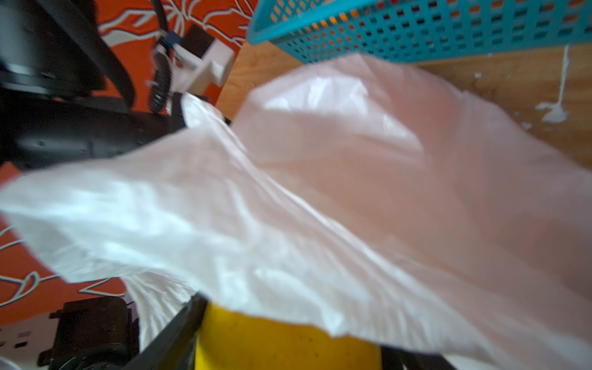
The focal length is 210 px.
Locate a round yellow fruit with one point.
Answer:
(288, 339)

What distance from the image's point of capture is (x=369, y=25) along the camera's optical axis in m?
0.17

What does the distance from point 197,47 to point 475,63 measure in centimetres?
25.0

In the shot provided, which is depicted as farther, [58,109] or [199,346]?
[58,109]

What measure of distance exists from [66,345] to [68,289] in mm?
374

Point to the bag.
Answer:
(288,192)

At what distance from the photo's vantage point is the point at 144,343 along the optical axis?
0.939 feet

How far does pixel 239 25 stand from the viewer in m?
0.57

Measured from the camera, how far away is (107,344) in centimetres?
23.7

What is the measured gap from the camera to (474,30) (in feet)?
0.49

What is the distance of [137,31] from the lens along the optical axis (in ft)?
1.45

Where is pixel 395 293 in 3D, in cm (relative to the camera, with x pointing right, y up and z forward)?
(4.0, -4.1, 7.8)

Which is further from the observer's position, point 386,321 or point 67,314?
point 67,314

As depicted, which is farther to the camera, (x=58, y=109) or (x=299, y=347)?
(x=58, y=109)

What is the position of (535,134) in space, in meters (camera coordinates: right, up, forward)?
(0.167, 0.028, 0.140)

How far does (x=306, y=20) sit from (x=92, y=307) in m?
0.40

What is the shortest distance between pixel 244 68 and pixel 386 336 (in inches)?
20.78

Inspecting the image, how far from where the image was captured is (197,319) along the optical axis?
7.7 centimetres

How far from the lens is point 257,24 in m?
0.25
